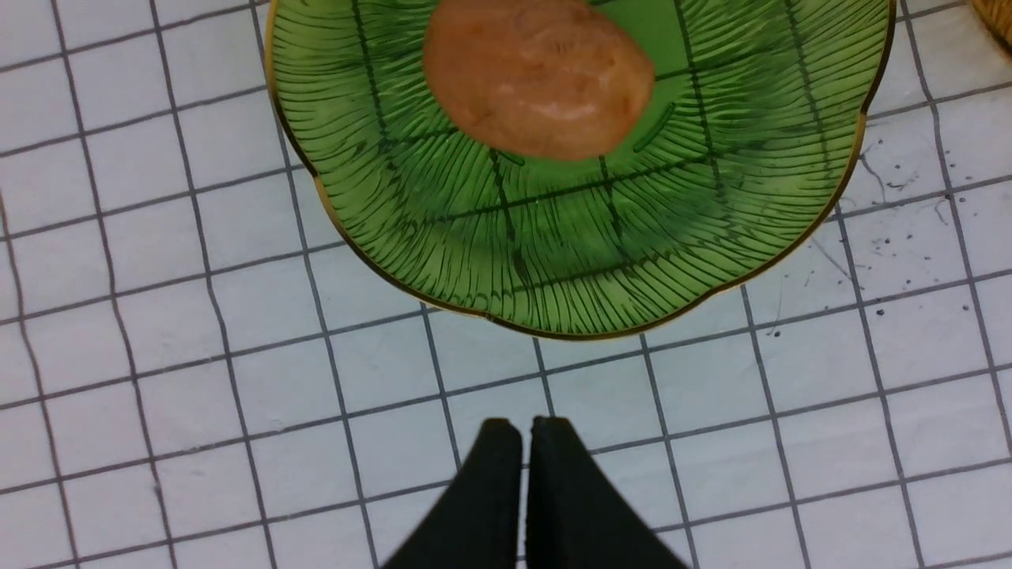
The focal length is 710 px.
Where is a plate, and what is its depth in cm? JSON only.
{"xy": [601, 261], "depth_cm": 32.1}
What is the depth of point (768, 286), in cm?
31.9
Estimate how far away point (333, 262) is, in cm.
33.4
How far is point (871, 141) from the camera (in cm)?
31.6
